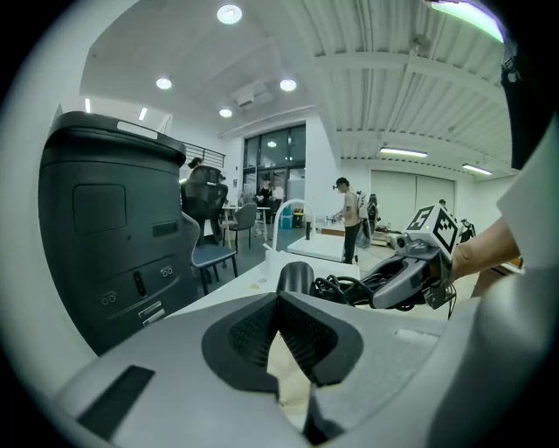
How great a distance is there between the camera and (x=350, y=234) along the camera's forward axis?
6.841 feet

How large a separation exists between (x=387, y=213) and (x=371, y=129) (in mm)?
2804

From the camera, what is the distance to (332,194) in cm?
444.5

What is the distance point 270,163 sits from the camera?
589.2cm

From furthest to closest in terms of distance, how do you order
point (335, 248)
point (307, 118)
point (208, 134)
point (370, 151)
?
point (208, 134), point (307, 118), point (370, 151), point (335, 248)

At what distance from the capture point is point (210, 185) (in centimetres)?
113.5

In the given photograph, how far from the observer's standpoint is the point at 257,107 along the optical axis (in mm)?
4384

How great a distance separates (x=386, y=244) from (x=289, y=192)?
4.182m

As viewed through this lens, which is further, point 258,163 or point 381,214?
point 258,163

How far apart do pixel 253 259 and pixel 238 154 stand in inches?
242.26

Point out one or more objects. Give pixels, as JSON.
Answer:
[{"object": "dryer", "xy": [296, 277]}]

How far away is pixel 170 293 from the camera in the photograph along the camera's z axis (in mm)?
395

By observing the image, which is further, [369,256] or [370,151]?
[370,151]

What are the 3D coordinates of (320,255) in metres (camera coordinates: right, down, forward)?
(0.282, 0.213, 0.885)

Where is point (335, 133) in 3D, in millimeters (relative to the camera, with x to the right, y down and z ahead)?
(1232, -1998, 2433)

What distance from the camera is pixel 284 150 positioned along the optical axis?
18.059 ft

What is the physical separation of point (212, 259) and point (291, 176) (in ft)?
17.666

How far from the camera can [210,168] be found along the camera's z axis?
3.672ft
